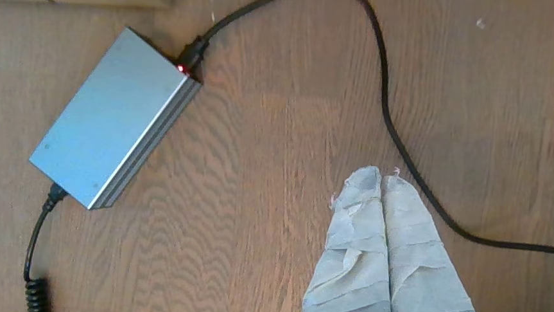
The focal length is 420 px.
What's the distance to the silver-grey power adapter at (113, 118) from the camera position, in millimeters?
527 mm
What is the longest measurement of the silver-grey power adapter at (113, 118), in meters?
0.218 m
